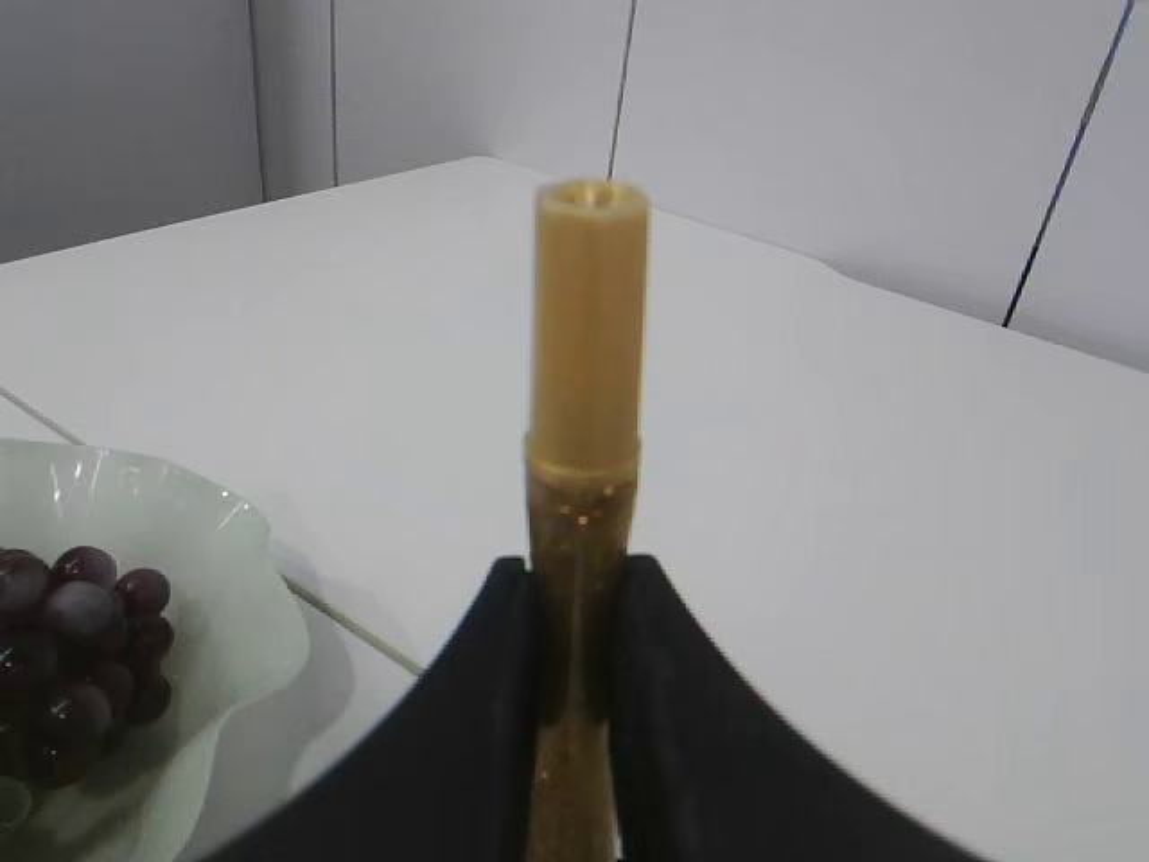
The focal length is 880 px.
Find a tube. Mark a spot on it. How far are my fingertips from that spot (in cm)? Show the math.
Where the fingertips would meet: at (569, 581), depth ≈ 12.1 cm
Tube: at (584, 360), depth ≈ 9.5 cm
Ahead = object depth - fingertip depth = 9.5 - 12.1 = -2.6 cm
Right of the fingertips ≈ 0.2 cm
Down from the fingertips ≈ -2.9 cm
Total distance = √(ahead² + right² + down²) = √((-2.6)² + 0.2² + (-2.9)²) = 3.9 cm
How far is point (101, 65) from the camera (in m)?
1.02
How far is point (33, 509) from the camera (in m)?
0.34
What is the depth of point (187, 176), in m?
1.16
